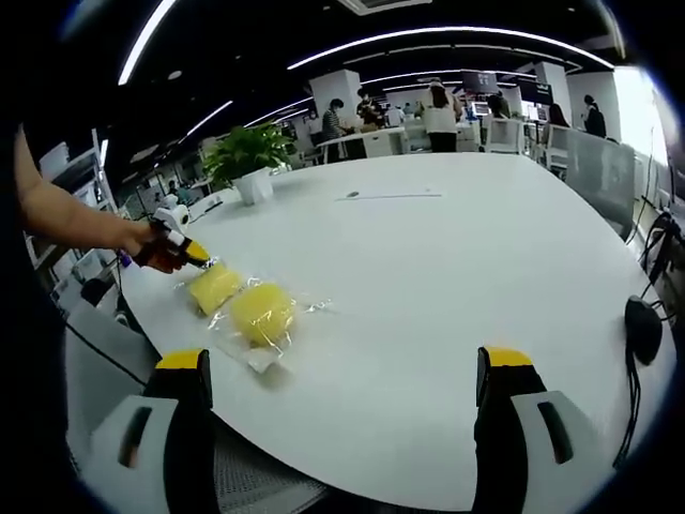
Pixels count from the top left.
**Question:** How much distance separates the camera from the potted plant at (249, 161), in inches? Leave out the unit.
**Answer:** 29.5

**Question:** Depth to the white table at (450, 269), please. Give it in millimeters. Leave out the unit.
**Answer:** 286

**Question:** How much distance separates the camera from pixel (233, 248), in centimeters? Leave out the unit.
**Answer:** 52.3

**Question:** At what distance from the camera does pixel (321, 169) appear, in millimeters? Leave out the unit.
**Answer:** 1100

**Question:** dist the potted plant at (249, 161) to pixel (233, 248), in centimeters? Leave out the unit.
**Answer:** 41.1

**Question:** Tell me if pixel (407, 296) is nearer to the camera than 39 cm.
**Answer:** yes

